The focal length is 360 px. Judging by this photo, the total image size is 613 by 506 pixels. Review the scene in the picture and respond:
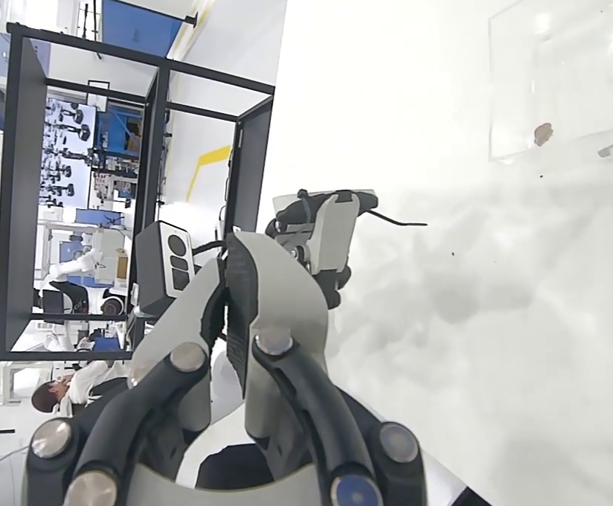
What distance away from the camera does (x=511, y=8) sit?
0.883 ft

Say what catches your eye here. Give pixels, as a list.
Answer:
- clear tray (576, 32)

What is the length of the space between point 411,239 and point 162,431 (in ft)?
0.959

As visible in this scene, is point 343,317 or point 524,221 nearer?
point 524,221

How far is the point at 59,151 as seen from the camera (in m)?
3.190

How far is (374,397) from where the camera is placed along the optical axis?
366 mm

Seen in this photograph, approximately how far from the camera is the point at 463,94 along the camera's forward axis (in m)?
0.302

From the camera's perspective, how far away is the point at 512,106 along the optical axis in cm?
26.9

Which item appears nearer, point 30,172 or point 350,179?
point 350,179

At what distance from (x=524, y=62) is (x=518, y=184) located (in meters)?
0.085

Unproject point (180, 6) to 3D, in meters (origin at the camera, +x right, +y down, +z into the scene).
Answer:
(-1.205, -2.374, 3.184)

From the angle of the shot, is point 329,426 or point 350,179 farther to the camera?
point 350,179

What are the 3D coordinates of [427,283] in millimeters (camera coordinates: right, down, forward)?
(98, 29, 323)

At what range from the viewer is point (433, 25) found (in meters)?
0.330

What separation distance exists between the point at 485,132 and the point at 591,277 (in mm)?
121

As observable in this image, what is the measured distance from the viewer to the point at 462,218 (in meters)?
0.299

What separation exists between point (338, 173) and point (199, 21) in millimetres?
3944

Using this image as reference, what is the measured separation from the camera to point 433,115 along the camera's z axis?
0.326m
